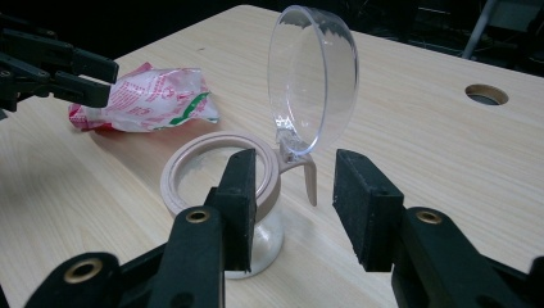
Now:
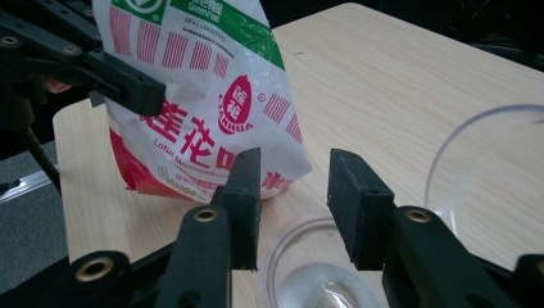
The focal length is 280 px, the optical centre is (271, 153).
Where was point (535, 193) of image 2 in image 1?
[385, 118]
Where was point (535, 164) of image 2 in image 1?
[384, 100]
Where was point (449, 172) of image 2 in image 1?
[278, 77]
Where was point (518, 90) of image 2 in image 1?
[372, 53]
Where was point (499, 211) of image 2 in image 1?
[362, 134]
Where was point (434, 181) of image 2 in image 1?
[272, 86]
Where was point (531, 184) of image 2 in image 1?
[382, 112]
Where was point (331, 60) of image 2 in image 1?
[230, 51]
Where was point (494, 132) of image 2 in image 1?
[289, 39]
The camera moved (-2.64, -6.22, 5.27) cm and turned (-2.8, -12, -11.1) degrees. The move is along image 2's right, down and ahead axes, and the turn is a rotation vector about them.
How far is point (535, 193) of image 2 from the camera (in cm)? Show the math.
Same point in image 1: (385, 118)
Lens distortion: small
Without the rotation = (385, 118) rotated by (2.8, 12, 11.1) degrees = (468, 131)
Shift in x = 468 - 535 = -67 px
Pixels from centre = 468 - 271 = 197 px
Depth = (focal length · move right - pixels from centre · move ahead) / shift = (280 · (-2.64) - 197 · 5.27) / (-67) = (-739.2 - 1038.19) / (-67) = -1777.39 / (-67) = 26.5 cm
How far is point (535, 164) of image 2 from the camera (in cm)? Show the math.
Same point in image 1: (384, 100)
Lens distortion: small
Without the rotation = (384, 100) rotated by (2.8, 12, 11.1) degrees = (472, 110)
Shift in x = 472 - 535 = -63 px
Pixels from centre = 472 - 271 = 201 px
Depth = (focal length · move right - pixels from centre · move ahead) / shift = (280 · (-2.64) - 201 · 5.27) / (-63) = (-739.2 - 1059.27) / (-63) = -1798.47 / (-63) = 28.5 cm
